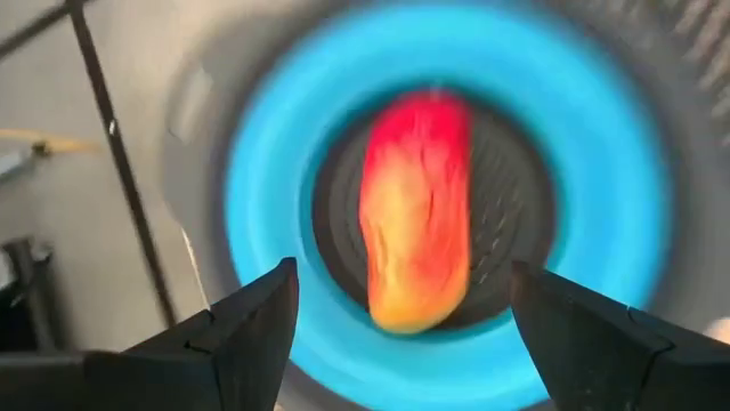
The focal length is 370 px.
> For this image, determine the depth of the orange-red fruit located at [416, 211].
The photo places the orange-red fruit located at [416, 211] at a depth of 17.6 centimetres.
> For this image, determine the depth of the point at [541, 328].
The photo places the point at [541, 328] at a depth of 8.8 centimetres.
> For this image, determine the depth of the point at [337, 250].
The photo places the point at [337, 250] at a depth of 23.5 centimetres.
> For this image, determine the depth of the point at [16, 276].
The photo places the point at [16, 276] at a depth of 128.0 centimetres.
